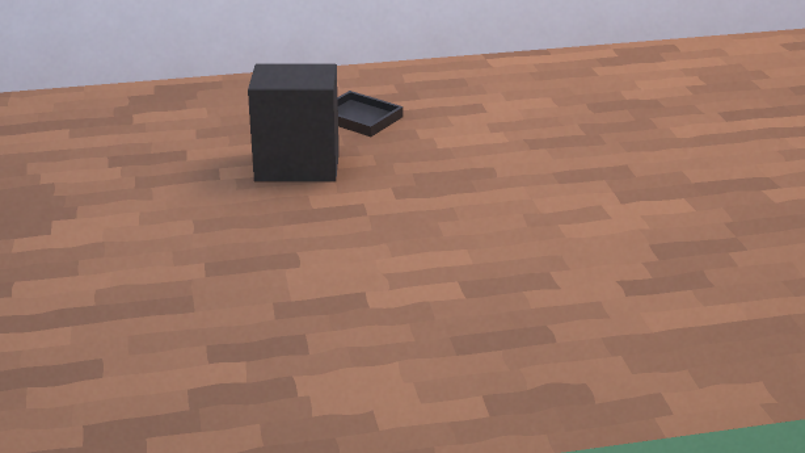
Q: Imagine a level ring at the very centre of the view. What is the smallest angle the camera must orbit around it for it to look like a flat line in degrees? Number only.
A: 32
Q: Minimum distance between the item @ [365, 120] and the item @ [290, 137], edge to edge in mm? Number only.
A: 48
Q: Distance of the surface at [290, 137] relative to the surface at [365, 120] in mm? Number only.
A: 151
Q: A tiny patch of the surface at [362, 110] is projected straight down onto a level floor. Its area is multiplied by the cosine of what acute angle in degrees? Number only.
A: 1
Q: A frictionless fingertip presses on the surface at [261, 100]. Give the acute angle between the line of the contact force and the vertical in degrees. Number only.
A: 90
